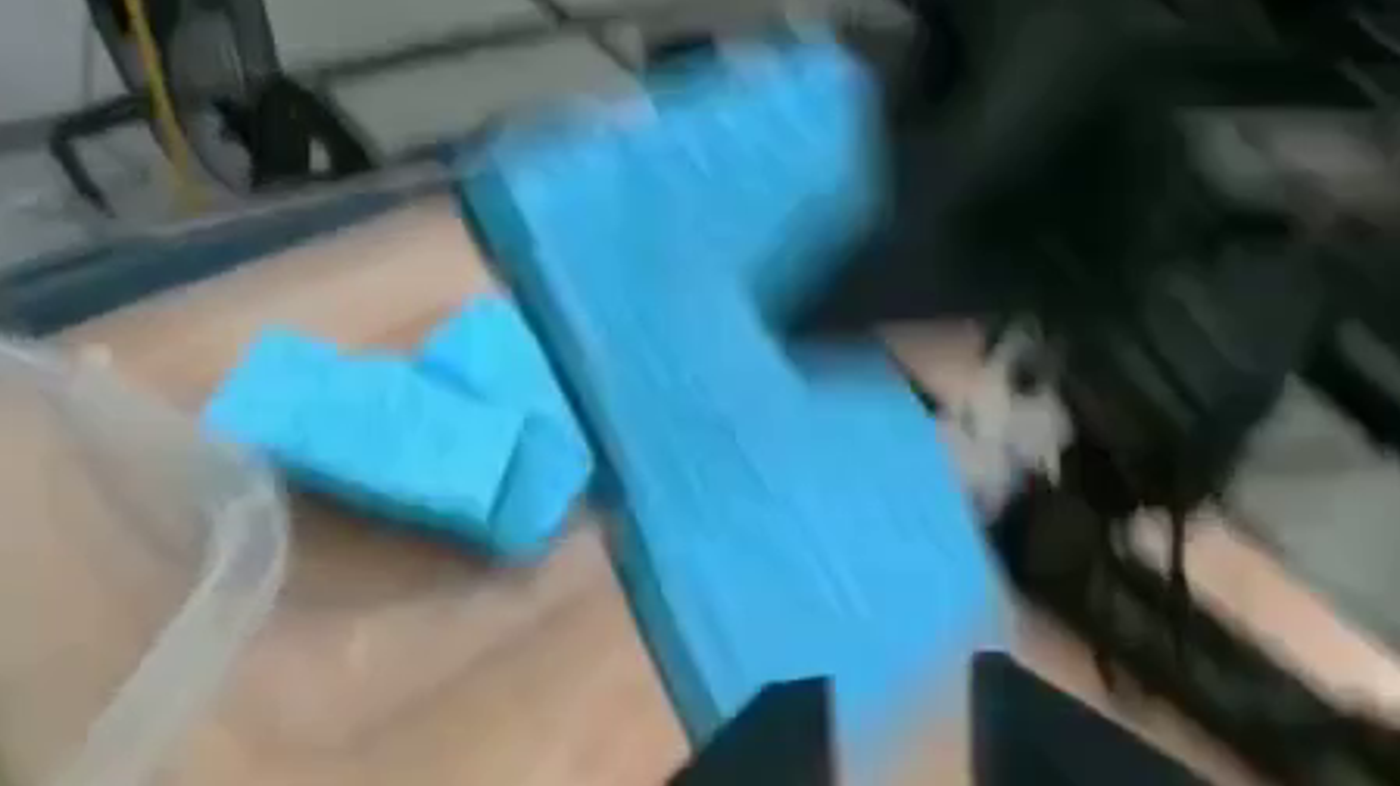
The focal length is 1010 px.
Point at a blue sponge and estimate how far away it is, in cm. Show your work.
Location: (381, 438)
Edge pixels: (229, 374), (502, 480)
Size in the image = sqrt((502 - 229)^2 + (480 - 374)^2) = 293 px
Actual size: about 10.2 cm
Distance from the camera = focal length * actual size / size in the image = 1010 * 10.2 / 293 = 35.2 cm
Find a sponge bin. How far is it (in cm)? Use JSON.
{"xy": [70, 531], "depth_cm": 34.2}
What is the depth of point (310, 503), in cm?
38.5
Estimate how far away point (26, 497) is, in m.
0.343
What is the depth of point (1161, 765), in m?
0.078
